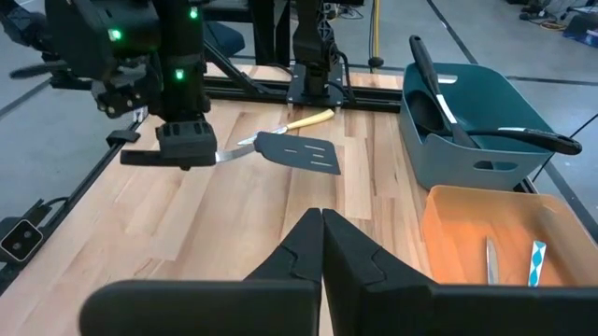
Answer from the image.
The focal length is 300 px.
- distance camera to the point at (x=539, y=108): 91 in
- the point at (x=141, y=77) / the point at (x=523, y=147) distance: 21 in
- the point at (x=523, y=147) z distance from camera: 18 in
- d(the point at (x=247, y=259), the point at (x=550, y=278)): 16 in
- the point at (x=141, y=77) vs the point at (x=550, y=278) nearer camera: the point at (x=141, y=77)
